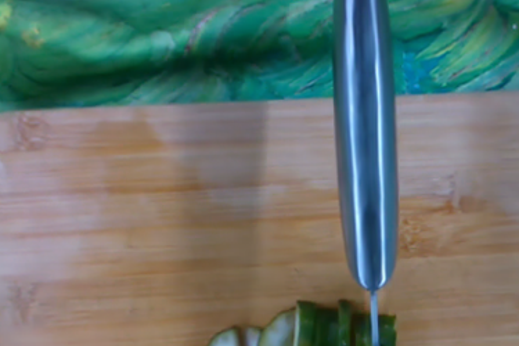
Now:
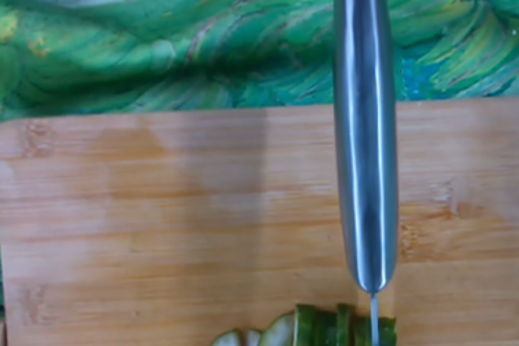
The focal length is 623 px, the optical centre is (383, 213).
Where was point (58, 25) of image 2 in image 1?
[53, 15]
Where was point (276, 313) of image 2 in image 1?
[276, 310]
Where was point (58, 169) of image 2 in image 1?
[51, 163]
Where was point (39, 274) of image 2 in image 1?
[30, 271]
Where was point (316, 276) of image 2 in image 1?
[317, 271]
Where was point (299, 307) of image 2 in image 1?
[300, 304]
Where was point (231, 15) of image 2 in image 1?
[232, 7]
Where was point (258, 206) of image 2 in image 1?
[256, 201]
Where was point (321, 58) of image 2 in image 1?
[322, 51]
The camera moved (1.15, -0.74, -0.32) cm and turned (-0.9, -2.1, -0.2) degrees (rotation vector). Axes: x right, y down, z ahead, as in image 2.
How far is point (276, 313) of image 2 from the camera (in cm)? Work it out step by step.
Match in image 1: (276, 310)
Lens distortion: small
Corrected for the turn = (276, 310) rotated by (0.9, 2.1, 0.2) degrees = (299, 299)
Disparity in x = 299 - 276 = 23 px
Pixels from centre = 299 - 383 = -84 px
Depth = (focal length × move right - pixels from centre × move ahead) / disparity = (623 × 1.15 - (-84) × (-0.32)) / 23 = (716.45 - 26.88) / 23 = 689.57 / 23 = 30.0 cm
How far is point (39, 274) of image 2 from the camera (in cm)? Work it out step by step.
Match in image 1: (30, 271)
Lens distortion: small
Corrected for the turn = (30, 271) rotated by (0.9, 2.1, 0.2) degrees = (60, 259)
Disparity in x = 60 - 39 = 21 px
Pixels from centre = 60 - 383 = -323 px
Depth = (focal length × move right - pixels from centre × move ahead) / disparity = (623 × 1.15 - (-323) × (-0.32)) / 21 = (716.45 - 103.36) / 21 = 613.09 / 21 = 29.2 cm
